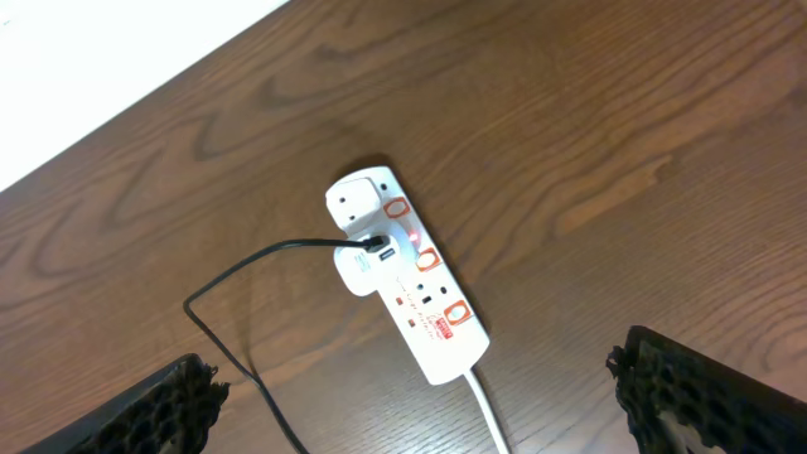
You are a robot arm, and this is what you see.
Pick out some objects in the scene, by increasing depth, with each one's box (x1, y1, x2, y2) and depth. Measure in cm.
- white plug adapter: [334, 219, 417, 296], 35.0 cm
- white power strip: [325, 166, 508, 453], 37.1 cm

